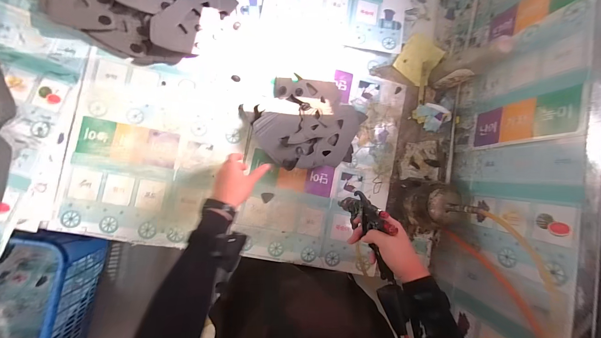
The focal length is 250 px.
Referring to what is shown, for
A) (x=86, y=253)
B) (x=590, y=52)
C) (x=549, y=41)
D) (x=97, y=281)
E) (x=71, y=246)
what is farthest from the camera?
(x=97, y=281)

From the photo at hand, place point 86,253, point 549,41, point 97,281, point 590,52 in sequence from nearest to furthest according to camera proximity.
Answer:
point 590,52 → point 549,41 → point 86,253 → point 97,281

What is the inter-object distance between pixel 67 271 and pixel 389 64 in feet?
4.514

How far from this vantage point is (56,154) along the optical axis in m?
0.582

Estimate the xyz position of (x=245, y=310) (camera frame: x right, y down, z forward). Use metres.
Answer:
(-0.115, 0.293, 0.523)

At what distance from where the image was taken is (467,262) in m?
0.592

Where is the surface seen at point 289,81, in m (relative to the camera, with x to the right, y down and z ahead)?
(-0.029, -0.229, 0.665)

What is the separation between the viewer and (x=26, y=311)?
106.1cm

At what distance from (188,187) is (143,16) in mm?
421

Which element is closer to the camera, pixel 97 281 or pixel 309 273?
pixel 309 273

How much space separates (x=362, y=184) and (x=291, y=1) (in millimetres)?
535

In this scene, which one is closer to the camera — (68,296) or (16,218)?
(16,218)

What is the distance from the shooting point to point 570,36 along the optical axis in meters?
0.482

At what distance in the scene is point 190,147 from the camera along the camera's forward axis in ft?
2.052

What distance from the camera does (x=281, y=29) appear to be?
0.678 m

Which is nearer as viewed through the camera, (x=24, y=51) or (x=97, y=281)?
(x=24, y=51)

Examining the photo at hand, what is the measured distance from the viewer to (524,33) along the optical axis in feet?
1.874

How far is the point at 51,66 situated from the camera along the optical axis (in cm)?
59.4

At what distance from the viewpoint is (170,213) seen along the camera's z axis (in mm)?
609

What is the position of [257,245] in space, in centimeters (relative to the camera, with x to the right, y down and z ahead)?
(-10.7, 19.1, 63.0)

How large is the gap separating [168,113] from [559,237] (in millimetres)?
834

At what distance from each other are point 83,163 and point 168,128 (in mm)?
201

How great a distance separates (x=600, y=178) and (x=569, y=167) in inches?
1.97
